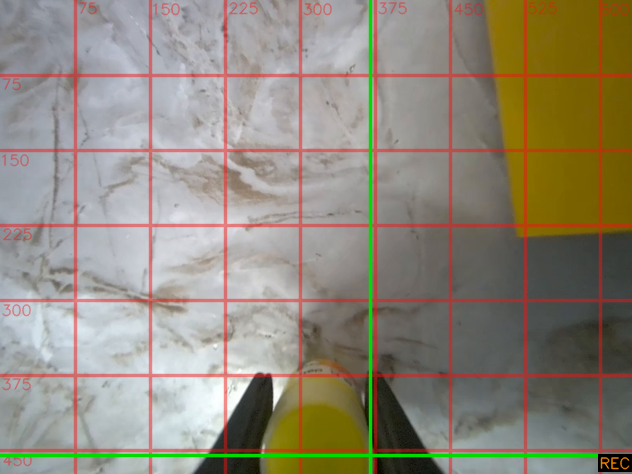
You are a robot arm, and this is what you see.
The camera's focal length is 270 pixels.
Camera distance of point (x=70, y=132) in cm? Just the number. 14.2
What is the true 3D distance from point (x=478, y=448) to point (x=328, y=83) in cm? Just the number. 15.9
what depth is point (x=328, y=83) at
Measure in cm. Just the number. 12.3
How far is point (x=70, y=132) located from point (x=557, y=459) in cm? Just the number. 26.4
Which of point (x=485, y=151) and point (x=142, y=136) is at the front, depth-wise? point (x=485, y=151)
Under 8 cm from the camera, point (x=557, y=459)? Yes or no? No
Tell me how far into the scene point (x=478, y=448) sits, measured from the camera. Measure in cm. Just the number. 10.8
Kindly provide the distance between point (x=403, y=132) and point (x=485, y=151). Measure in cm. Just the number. 3.5
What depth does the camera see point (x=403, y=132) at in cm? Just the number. 11.7
